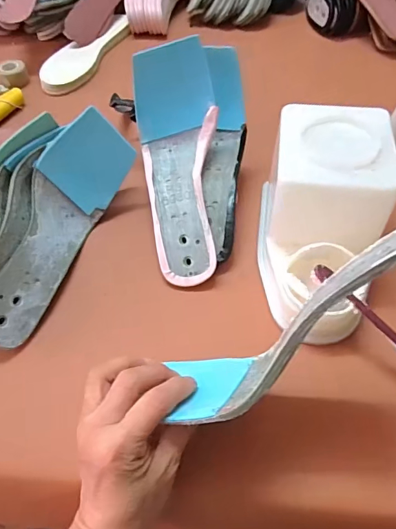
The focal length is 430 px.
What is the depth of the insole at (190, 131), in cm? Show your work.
Edges: (166, 43), (204, 282)
True size ≈ 24.7 cm
Size in the image = √((204 - 166)² + (282 - 43)²) = 242 px
Depth = focal length × true size / size in the image = 430 × 24.7 / 242 = 43.9 cm
